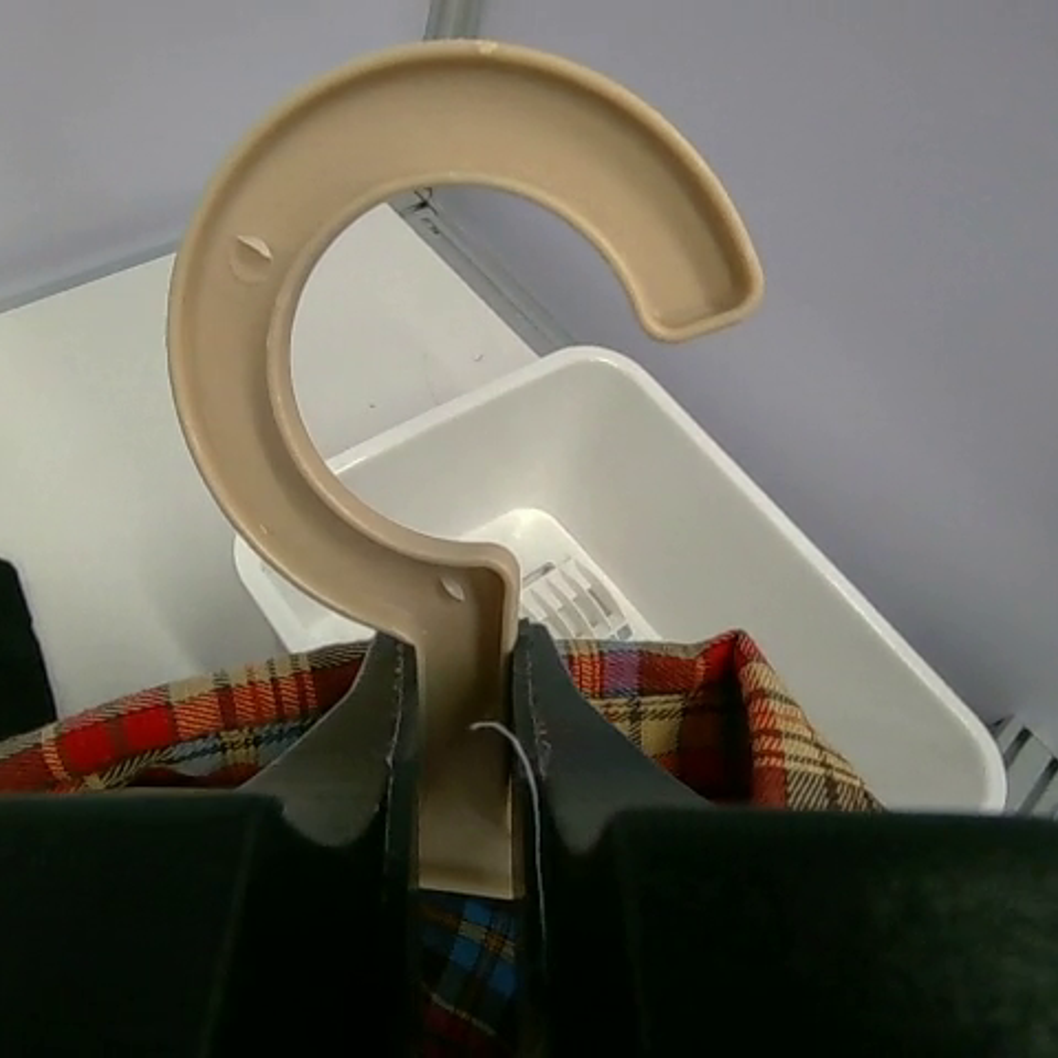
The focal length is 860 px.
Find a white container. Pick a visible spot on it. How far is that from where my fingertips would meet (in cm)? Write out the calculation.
Where the fingertips would meet: pixel (477, 648), depth ≈ 14.9 cm
White container: pixel (569, 461), depth ≈ 59.1 cm
Forward = object depth - fingertip depth = 59.1 - 14.9 = 44.2 cm
Right of the fingertips ≈ 5.8 cm
Down from the fingertips ≈ -7.1 cm
Straight-line distance = √(forward² + right² + down²) = √(44.2² + 5.8² + (-7.1)²) = 45.1 cm
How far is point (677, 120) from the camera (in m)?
0.634
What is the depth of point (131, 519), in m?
0.581
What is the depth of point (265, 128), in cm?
10.1
